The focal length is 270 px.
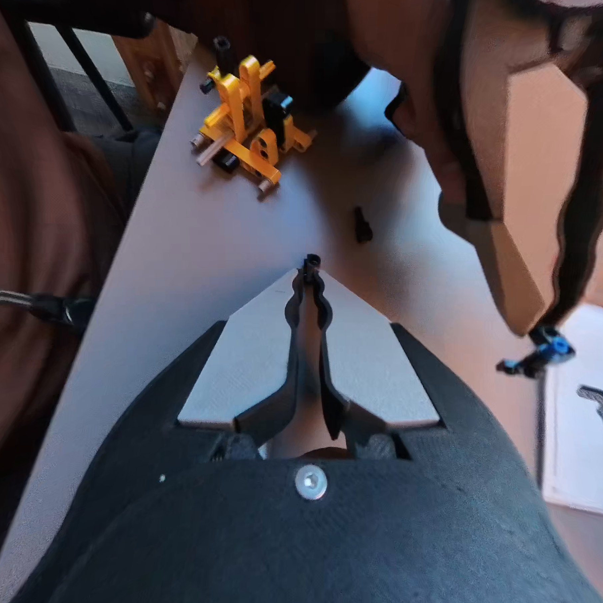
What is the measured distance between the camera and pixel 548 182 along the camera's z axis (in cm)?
8.4

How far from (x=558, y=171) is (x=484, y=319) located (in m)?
0.099

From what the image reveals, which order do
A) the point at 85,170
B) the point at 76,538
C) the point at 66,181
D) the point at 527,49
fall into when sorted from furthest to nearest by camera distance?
the point at 85,170 > the point at 66,181 > the point at 527,49 > the point at 76,538

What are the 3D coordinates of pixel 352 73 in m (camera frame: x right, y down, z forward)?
(0.034, -0.149, 0.172)

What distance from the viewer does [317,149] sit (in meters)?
0.174

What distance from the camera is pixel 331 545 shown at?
0.141ft

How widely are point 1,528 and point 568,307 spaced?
0.345 m

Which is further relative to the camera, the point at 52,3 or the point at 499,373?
the point at 52,3

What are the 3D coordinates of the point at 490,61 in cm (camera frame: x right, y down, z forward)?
(5.2, -6.6, 7.1)

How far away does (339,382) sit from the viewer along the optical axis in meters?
0.074

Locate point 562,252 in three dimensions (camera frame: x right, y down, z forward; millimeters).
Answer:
(105, -20, 105)

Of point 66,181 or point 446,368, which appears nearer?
point 446,368

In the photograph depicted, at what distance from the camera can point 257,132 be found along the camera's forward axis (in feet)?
0.549

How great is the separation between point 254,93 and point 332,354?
5.82 inches

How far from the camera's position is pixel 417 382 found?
73 millimetres

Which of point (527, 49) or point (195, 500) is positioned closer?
point (195, 500)

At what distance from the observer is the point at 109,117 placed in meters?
0.949

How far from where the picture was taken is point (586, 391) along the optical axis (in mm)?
156

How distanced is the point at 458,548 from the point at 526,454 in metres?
0.152

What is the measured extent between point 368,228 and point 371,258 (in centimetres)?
1.8

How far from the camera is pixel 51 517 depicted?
0.392 feet

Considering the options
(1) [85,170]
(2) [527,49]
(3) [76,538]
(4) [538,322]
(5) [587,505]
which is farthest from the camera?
(1) [85,170]
